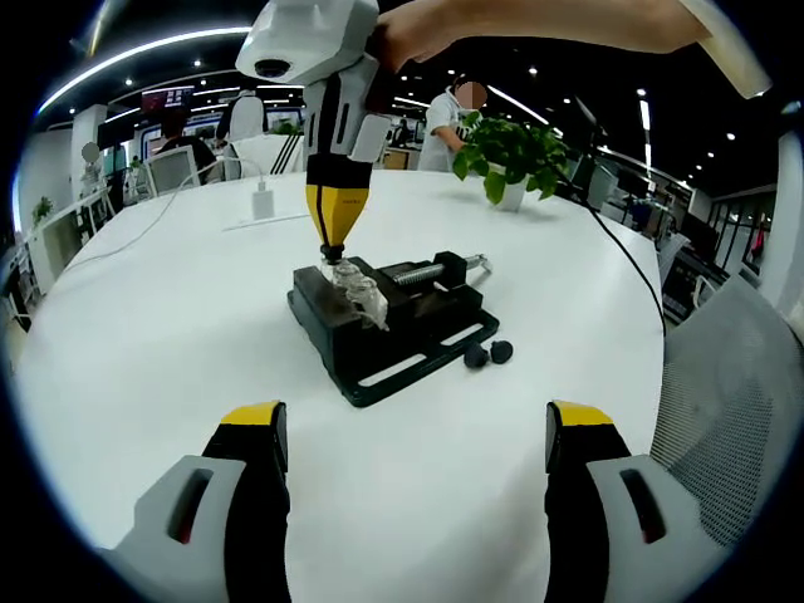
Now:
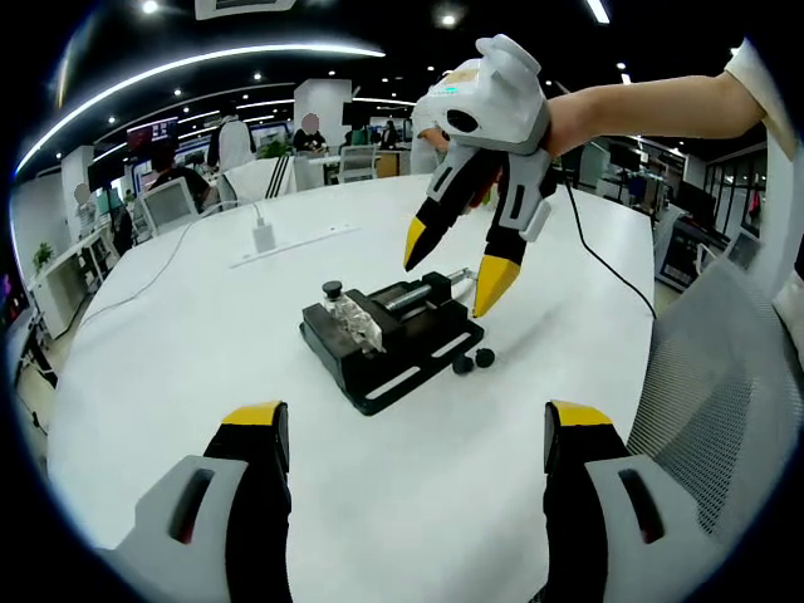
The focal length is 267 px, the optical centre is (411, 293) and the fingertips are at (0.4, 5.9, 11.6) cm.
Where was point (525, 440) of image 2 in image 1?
[530, 440]
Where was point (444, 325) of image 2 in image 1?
[456, 309]
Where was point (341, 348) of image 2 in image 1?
[335, 318]
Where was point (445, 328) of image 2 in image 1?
[457, 312]
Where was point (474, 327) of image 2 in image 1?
[488, 318]
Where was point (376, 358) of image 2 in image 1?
[375, 336]
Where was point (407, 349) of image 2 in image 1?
[413, 332]
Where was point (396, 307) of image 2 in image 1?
[404, 281]
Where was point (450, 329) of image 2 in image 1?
[462, 316]
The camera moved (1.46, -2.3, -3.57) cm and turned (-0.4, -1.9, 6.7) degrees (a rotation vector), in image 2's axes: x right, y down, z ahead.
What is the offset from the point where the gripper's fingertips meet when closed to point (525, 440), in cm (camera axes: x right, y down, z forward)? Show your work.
In image 1: (530, 440)
Lens distortion: too large to triangulate
Depth by eye ≈ 16.7 cm
Right of the camera ≈ 8.7 cm
Down from the camera ≈ 11.2 cm
Offset = (right, down, depth) − fingertips = (8.7, 11.2, 16.7) − (0.4, 5.9, 11.6) = (8.3, 5.3, 5.1) cm
Between the fingers? no
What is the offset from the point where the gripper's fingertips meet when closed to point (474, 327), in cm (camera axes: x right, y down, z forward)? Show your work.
In image 1: (488, 318)
Lens distortion: small
Corrected for the turn = (488, 318) rotated by (0.4, 1.9, -6.7) degrees = (500, 307)
Parallax in x = 500 − 474 = 26 px
Pixels from centre = 500 − 411 = 89 px
Depth = (focal length × move right − pixels from centre × move ahead) ÷ parallax = (267 × 1.46 − 89 × (-3.57)) ÷ 26 = (389.82 − (-317.73)) ÷ 26 = 707.55 ÷ 26 = 27.2 cm
Right of the camera = (x − centre x) × depth ÷ focal length = (474 − 411) × 27.2 ÷ 267 = 6.4 cm
Down from the camera = (y − centre y) × depth ÷ focal length = (327 − 293) × 27.2 ÷ 267 = 3.5 cm
Offset = (right, down, depth) − fingertips = (6.4, 3.5, 27.2) − (0.4, 5.9, 11.6) = (6.0, -2.4, 15.6) cm
Between the fingers? no
